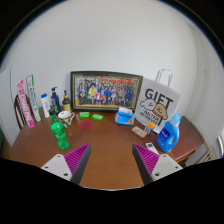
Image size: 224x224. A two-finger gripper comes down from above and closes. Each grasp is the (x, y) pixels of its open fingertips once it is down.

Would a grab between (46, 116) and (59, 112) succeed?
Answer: Yes

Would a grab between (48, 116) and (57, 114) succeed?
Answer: Yes

